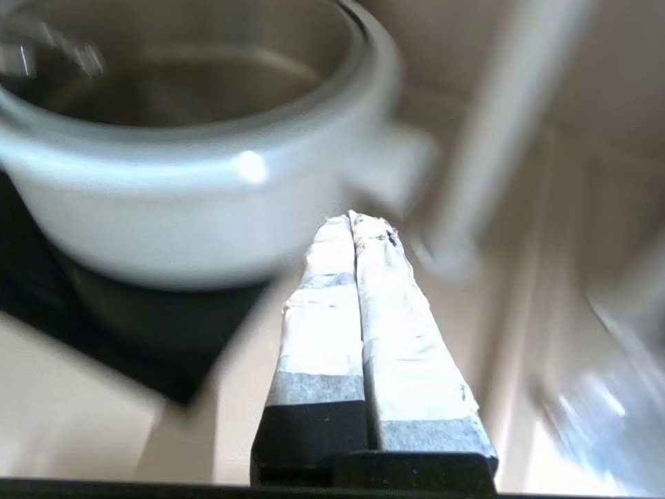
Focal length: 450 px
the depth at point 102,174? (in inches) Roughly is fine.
9
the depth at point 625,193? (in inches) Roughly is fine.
18
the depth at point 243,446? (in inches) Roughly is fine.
10
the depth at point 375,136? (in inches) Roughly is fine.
12
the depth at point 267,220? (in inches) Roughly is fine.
12
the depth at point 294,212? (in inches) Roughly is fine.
12
